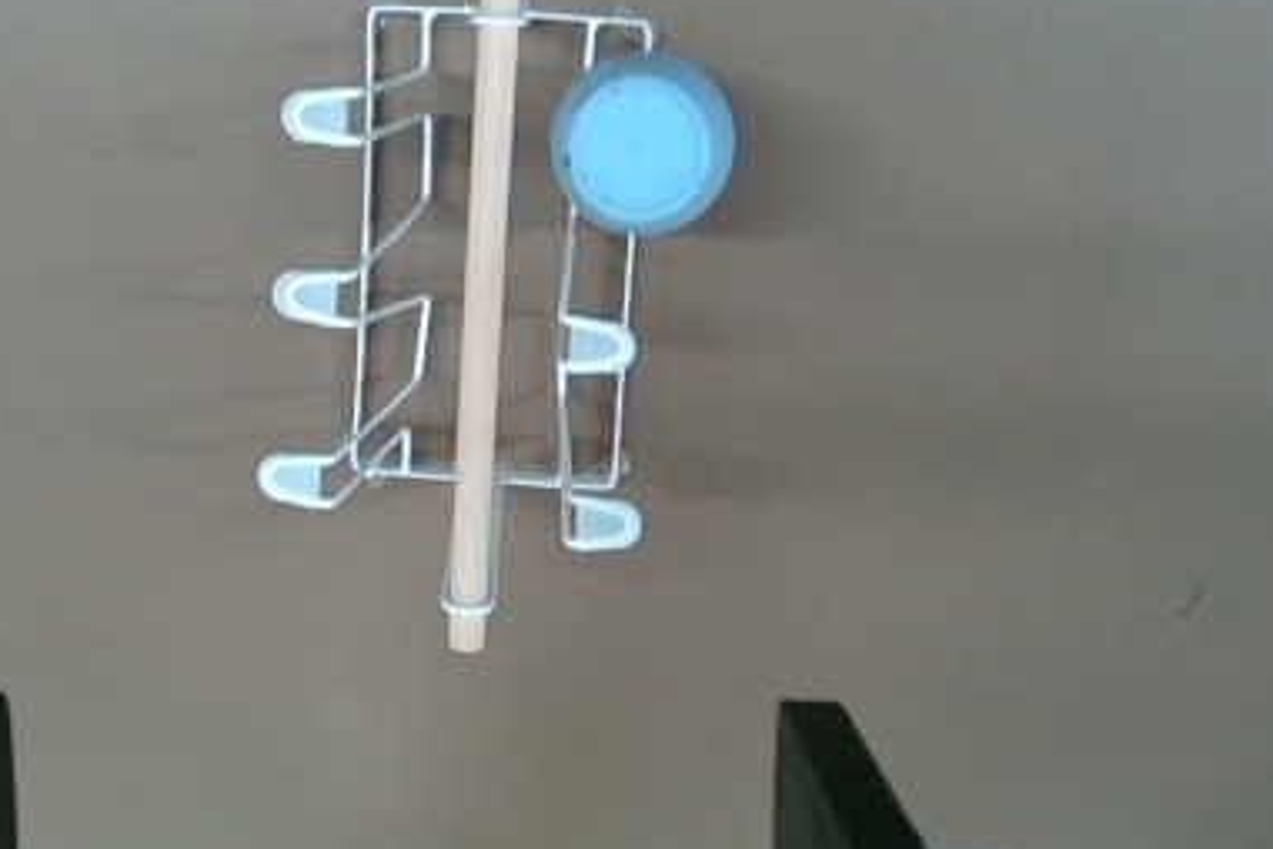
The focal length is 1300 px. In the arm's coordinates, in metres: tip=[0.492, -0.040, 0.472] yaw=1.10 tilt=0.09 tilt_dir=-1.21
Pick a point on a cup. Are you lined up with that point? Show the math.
Cup: at (643, 138)
Spot straight below the gripper: (498, 331)
Gap right in the picture ≈ 0.051 m
Gap up in the picture ≈ 0.067 m
Picture right, in the arm's axes = (cos(yaw), sin(yaw)) = (cos(1.10), sin(1.10)) = (0.454, 0.891)
Picture up, in the arm's axes = (-sin(yaw), cos(yaw)) = (-0.891, 0.454)
Move = gap right * picture right + gap up * picture up = 0.051 * (0.454, 0.891) + 0.067 * (-0.891, 0.454) = (-0.037, 0.076) m
Goal = tip + move = (0.492, -0.040) + (-0.037, 0.076) = (0.455, 0.036) m
Distance to move = sqrt((-0.037)^2 + 0.076^2) = 0.085 m
Lined up (within 0.02 m)? 0.085 >= 0.02, so no
